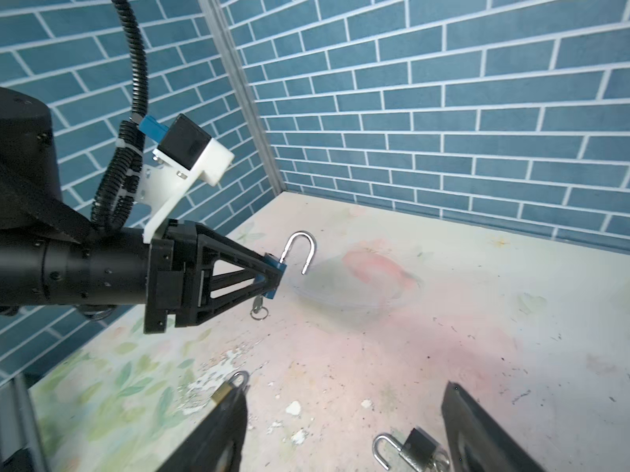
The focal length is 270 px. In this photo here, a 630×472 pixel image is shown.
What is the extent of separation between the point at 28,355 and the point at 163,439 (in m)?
0.42

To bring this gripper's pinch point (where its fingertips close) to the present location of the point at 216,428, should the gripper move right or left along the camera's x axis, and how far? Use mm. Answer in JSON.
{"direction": "left", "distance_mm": 35}

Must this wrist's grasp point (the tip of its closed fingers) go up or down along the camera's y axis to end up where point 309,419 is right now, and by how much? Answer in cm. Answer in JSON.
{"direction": "down", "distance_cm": 17.4}

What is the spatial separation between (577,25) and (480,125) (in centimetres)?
15.7

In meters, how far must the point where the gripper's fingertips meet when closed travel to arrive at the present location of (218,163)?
0.19

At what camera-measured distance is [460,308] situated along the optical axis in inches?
15.77

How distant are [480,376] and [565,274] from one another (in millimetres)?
230

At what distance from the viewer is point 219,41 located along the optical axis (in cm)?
73.6

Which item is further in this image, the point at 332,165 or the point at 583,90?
the point at 332,165

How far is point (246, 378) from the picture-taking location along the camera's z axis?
420 mm

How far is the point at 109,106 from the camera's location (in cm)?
61.2

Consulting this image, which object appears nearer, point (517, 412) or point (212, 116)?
point (517, 412)

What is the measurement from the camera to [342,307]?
0.47 metres

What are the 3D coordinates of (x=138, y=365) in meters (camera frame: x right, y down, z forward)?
(-0.317, 0.222, 0.509)

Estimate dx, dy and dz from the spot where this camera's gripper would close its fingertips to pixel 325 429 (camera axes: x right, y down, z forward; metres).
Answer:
(0.006, 0.178, 0.239)

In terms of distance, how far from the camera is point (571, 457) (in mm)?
238

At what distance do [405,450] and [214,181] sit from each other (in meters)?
0.33

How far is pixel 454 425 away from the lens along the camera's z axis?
77 mm

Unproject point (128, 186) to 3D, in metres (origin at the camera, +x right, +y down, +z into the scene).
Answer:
(-0.134, -0.033, 0.211)

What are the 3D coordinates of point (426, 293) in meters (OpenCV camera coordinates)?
(0.195, 0.094, 0.440)

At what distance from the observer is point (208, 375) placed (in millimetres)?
446

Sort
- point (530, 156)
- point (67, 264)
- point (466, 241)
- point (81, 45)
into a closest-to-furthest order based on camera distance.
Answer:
point (67, 264) → point (530, 156) → point (466, 241) → point (81, 45)

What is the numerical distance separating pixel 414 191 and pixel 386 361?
39.6 centimetres

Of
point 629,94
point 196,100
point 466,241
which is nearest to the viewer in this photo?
point 629,94

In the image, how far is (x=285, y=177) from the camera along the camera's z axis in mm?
942

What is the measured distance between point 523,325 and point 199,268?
0.42 metres

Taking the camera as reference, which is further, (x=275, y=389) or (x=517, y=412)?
(x=275, y=389)
